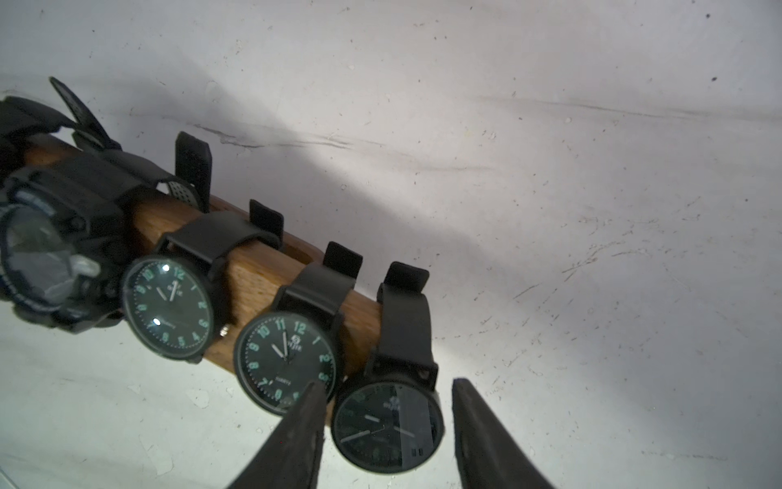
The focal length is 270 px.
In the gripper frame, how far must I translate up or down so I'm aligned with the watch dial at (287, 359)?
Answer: Up: 0.9 cm
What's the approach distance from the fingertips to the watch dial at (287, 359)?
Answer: Approx. 0.6 cm
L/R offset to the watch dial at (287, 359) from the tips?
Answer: Left: 3.5 cm
